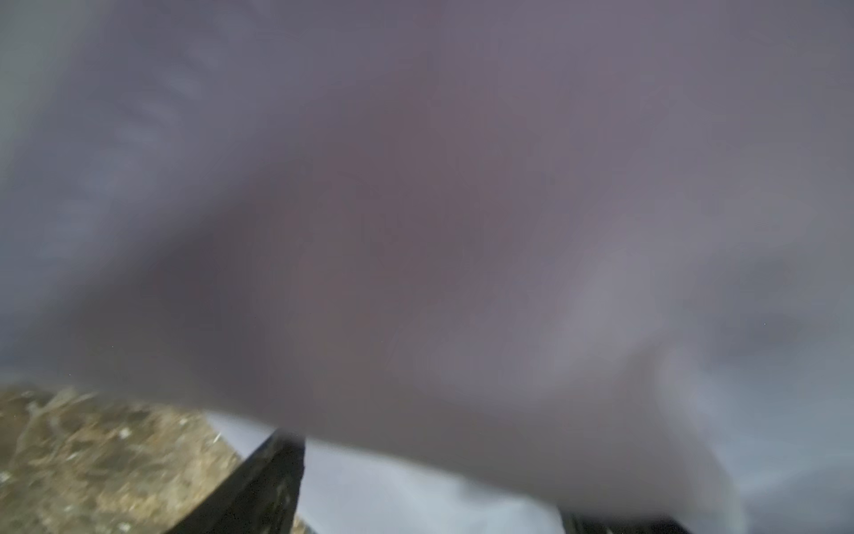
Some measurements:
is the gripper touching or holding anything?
it's hard to tell, since a blurry pale sheet or cloth right by the camera hides most of the gripper.
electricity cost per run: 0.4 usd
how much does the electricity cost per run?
0.4 usd
in the cam frame, jaws up or down toward the spot located at (462,208)
up
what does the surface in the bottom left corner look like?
it's a mottled brown and tan surface with pale specks, a bit like rough ground or speckled stone.
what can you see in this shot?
a big blurry greyish-lavender sheet or cloth, dark gripper fingers at the bottom edge, something whitish behind them, and a patch of speckled brown surface.
Where does the spot located at (462,208) sit, left or right, with respect to the gripper?
right
